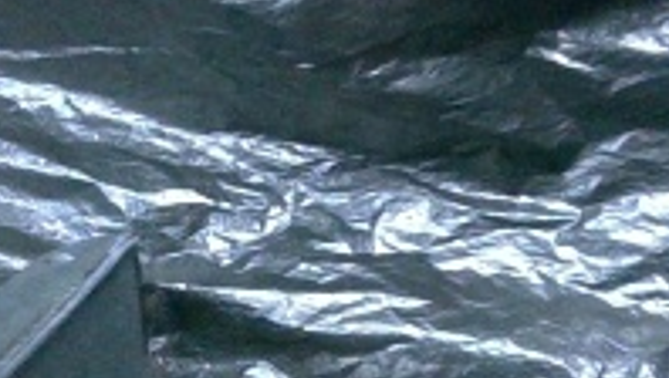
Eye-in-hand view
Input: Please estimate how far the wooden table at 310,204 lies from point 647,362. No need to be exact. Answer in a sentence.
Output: This image doesn't seem to have a wooden table in it.
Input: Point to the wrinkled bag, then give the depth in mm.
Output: 393,254, 105 millimetres
